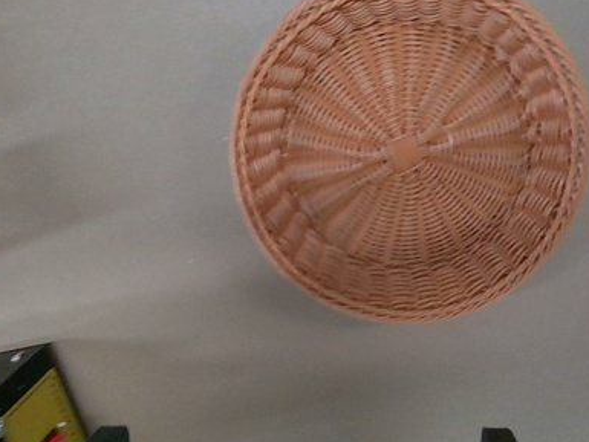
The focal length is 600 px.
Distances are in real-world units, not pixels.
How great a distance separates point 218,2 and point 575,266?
0.404 m

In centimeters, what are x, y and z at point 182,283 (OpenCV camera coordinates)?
(-10.8, 6.2, 59.5)

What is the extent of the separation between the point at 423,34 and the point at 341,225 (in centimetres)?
18.0

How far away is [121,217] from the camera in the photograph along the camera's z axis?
22.99 inches

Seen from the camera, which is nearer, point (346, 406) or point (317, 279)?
point (317, 279)

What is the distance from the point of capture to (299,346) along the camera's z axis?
1.962ft

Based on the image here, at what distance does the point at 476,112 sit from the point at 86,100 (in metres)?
0.347

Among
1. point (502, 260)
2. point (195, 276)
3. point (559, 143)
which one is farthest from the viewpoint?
point (195, 276)

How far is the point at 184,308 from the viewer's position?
0.602 meters

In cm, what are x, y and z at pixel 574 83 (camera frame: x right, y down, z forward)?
(21.7, -10.7, 44.3)

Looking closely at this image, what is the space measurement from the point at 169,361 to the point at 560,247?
0.407m

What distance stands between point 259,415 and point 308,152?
0.287 m

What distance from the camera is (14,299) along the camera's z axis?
0.621 meters

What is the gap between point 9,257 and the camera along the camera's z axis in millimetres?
610

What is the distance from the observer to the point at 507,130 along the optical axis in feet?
1.650

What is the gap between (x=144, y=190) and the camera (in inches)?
22.60

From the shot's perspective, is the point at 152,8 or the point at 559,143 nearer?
the point at 559,143

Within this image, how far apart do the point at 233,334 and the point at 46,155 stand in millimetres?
243

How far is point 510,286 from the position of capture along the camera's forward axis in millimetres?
497

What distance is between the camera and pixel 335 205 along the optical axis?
1.773ft

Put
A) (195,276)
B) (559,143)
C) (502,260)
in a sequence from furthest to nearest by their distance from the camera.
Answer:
1. (195,276)
2. (502,260)
3. (559,143)

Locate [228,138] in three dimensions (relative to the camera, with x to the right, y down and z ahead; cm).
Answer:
(-5.8, -7.4, 55.0)

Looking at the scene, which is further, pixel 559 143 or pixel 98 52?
pixel 98 52
